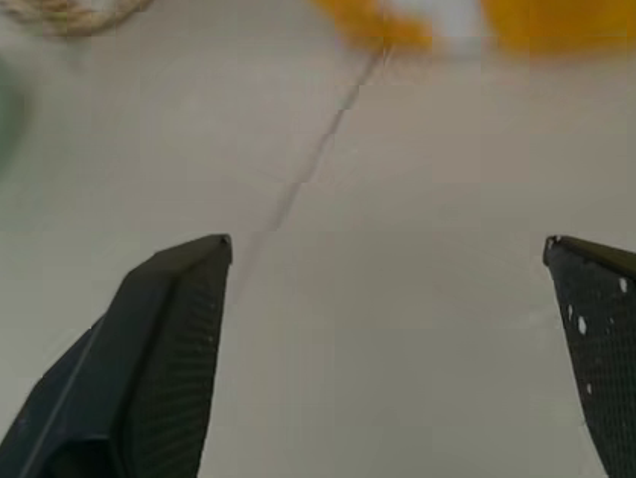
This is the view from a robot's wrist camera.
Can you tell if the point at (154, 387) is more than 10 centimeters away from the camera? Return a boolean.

False

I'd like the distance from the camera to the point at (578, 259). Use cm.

9.1 centimeters.

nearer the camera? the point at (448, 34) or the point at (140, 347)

The point at (140, 347).

